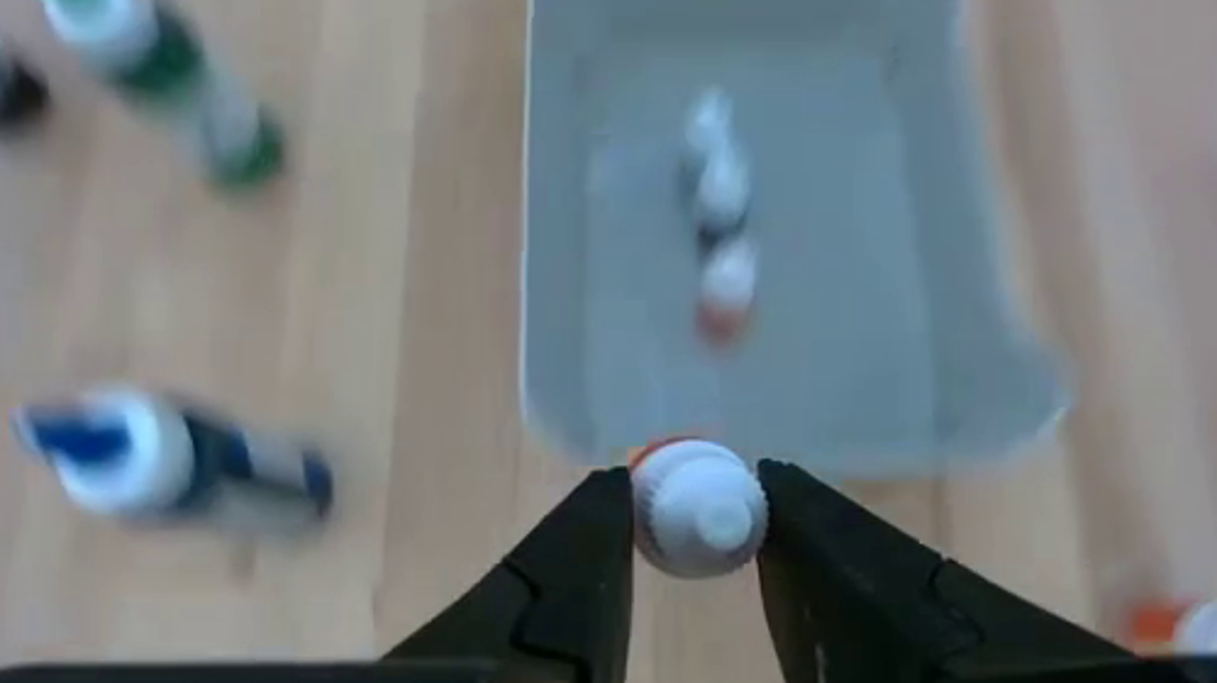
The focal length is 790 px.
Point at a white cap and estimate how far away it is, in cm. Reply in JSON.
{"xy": [701, 511], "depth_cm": 9.0}
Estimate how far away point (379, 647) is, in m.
0.263
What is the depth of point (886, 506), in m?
0.263
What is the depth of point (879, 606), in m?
0.067
